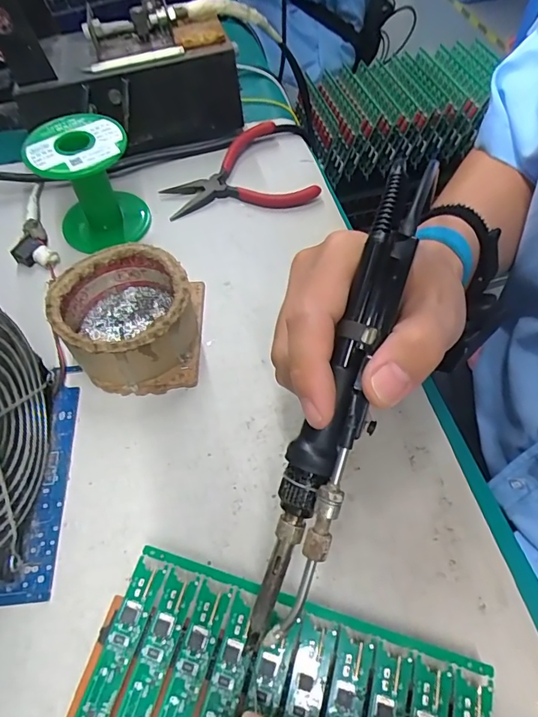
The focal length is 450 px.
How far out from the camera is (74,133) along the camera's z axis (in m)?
0.313

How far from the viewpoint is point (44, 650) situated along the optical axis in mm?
215

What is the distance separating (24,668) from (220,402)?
16.1cm

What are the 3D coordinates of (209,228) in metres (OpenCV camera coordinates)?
(-0.048, -0.105, 0.363)

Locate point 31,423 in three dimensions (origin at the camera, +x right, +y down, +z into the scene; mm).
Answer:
(-130, 36, 246)

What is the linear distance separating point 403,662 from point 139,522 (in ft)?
0.477

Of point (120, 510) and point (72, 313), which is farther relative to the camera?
point (72, 313)

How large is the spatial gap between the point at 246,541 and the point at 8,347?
16.0cm

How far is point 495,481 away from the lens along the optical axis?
395 mm

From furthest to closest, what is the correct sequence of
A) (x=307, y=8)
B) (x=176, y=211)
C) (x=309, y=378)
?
(x=307, y=8) → (x=176, y=211) → (x=309, y=378)

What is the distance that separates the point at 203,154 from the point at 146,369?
23.3cm

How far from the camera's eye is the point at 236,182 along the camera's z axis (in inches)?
14.77

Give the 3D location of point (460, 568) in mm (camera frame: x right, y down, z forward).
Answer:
(97, 106, 227)

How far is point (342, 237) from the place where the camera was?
7.90 inches

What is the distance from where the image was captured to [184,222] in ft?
1.205

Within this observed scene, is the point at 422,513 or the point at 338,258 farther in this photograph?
the point at 422,513

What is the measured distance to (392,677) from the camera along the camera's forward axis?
0.194 m

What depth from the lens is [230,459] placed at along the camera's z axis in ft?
0.863

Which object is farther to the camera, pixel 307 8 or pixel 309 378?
pixel 307 8

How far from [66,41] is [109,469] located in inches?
14.86

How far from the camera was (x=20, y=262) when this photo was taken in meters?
0.341

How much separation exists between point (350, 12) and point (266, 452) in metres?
1.016

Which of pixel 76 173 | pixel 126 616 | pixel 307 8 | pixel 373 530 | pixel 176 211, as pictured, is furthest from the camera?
pixel 307 8
